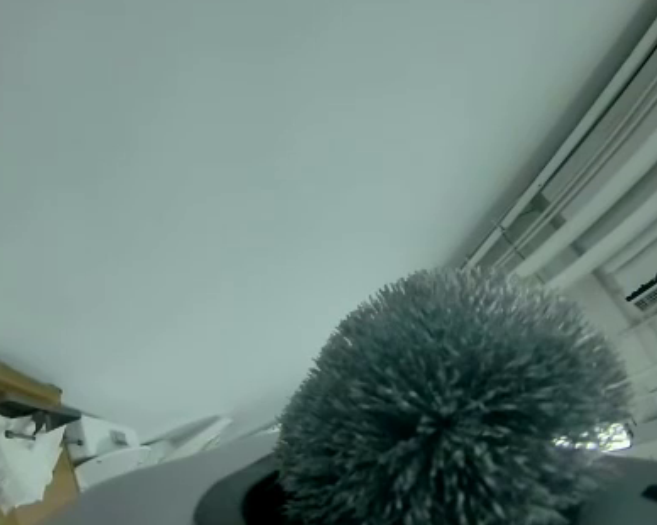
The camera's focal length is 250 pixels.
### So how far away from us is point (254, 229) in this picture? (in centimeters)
60.5

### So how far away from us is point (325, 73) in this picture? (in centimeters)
39.6

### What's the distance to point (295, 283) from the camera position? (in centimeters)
86.5

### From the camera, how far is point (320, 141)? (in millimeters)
505

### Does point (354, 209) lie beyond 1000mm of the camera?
Nope

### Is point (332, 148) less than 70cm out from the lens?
Yep

